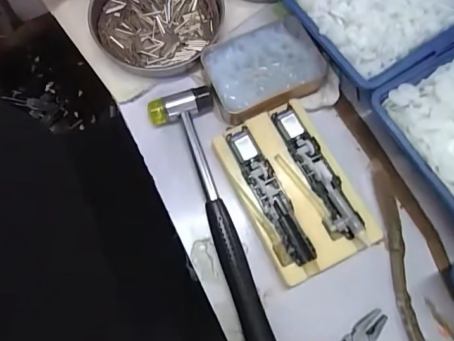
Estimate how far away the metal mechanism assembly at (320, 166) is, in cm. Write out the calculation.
Edge pixels: (283, 109), (354, 239)
True span ≈ 12.5 cm
Span in the image = √((354 − 283)² + (239 − 109)²) = 148 px
Focal length ≈ 380 px
Depth = focal length × true span / span in the image = 380 × 12.5 / 148 = 32.1 cm
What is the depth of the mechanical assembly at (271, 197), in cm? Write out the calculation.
Edge pixels: (235, 131), (307, 264)
True span ≈ 12.5 cm
Span in the image = √((307 − 235)² + (264 − 131)²) = 151 px
Depth = focal length × true span / span in the image = 380 × 12.5 / 151 = 31.5 cm
